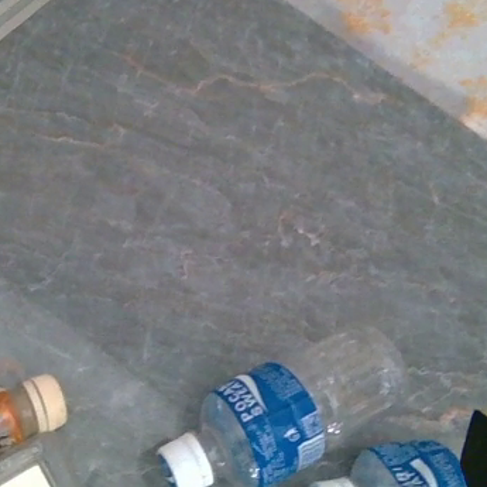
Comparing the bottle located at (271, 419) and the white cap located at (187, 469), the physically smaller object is the white cap.
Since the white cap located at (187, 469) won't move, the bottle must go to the left in the image to meet it.
